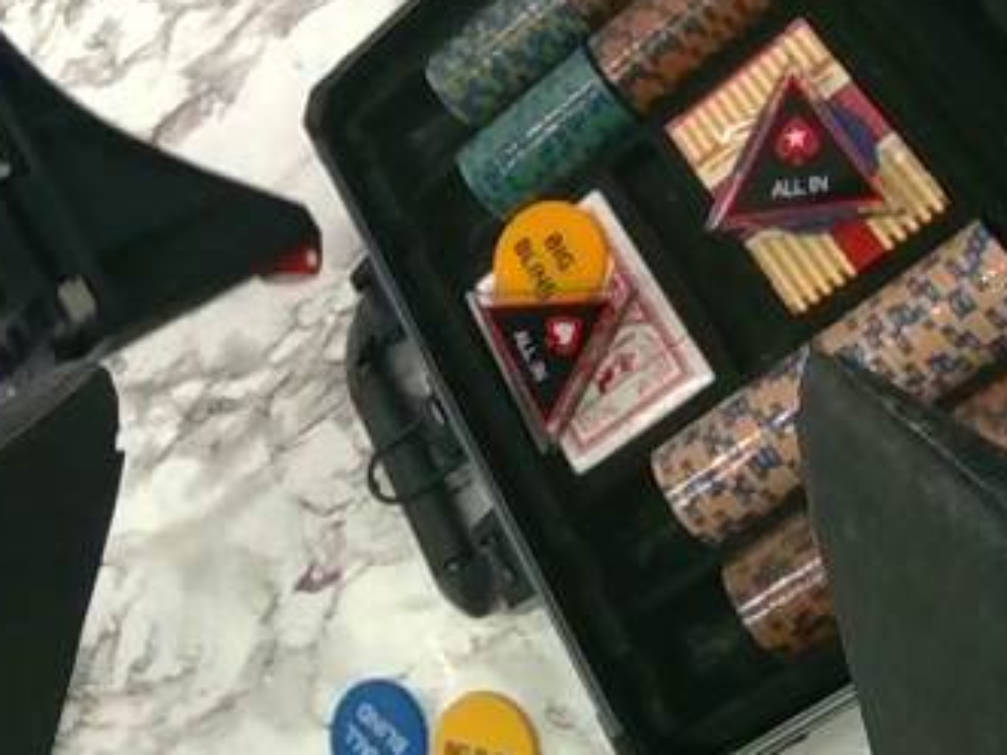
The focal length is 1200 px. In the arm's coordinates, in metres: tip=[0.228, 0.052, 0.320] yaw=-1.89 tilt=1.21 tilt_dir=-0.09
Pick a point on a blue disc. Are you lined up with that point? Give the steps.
Blue disc: pixel (381, 741)
Spot straight below the gripper: (964, 502)
Error right in the picture ≈ -0.241 m
Error up in the picture ≈ -0.088 m
Picture right, in the arm's axes = (cos(yaw), sin(yaw)) = (cos(-1.89), sin(-1.89)) = (-0.314, -0.949)
Picture up, in the arm's axes = (-sin(yaw), cos(yaw)) = (0.949, -0.314)
Move = error right × picture right + error up × picture up = -0.241 × (-0.314, -0.949) + (-0.088) × (0.949, -0.314) = (-0.008, 0.256) m
New position = tip + move = (0.228, 0.052) + (-0.008, 0.256) = (0.220, 0.308) m
Length of the move = √((-0.008)² + 0.256²) = 0.256 m
Lined up (within 0.02 m)? 0.256 ≥ 0.02, so no
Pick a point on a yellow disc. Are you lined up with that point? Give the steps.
Yellow disc: pixel (482, 744)
Spot straight below the gripper: (964, 502)
Error right in the picture ≈ -0.192 m
Error up in the picture ≈ -0.086 m
Picture right, in the arm's axes = (cos(yaw), sin(yaw)) = (cos(-1.89), sin(-1.89)) = (-0.314, -0.949)
Picture up, in the arm's axes = (-sin(yaw), cos(yaw)) = (0.949, -0.314)
Move = error right × picture right + error up × picture up = -0.192 × (-0.314, -0.949) + (-0.086) × (0.949, -0.314) = (-0.021, 0.209) m
New position = tip + move = (0.228, 0.052) + (-0.021, 0.209) = (0.207, 0.261) m
Length of the move = √((-0.021)² + 0.209²) = 0.210 m
Lined up (within 0.02 m)? 0.210 ≥ 0.02, so no
